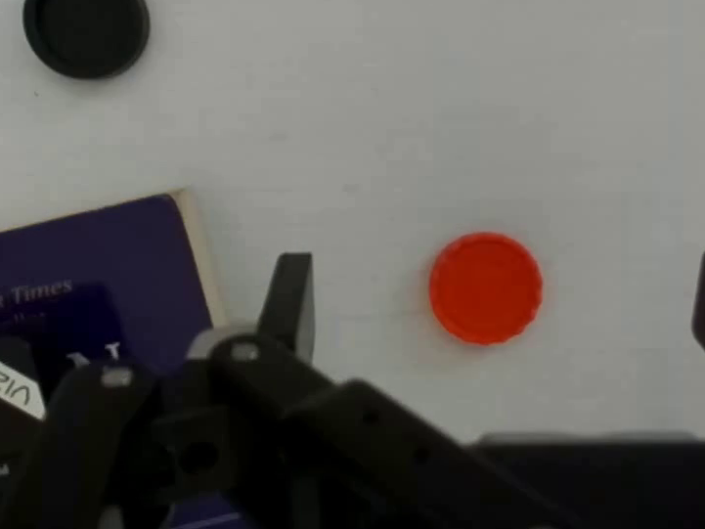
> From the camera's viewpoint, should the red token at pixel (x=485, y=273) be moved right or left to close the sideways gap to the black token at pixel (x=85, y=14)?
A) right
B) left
B
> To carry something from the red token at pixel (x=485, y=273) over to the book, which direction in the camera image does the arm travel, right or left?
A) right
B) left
B
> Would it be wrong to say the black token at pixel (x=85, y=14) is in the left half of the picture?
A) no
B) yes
A
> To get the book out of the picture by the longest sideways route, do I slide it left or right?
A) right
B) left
A
